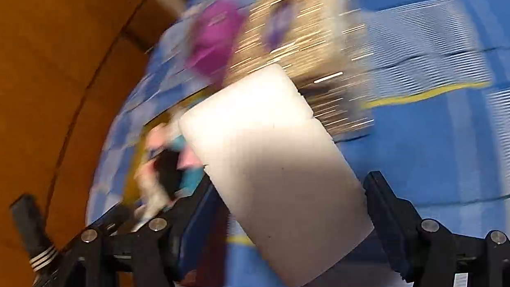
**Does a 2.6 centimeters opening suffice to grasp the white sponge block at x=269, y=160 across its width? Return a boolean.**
false

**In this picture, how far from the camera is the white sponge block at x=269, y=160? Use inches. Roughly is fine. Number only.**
4

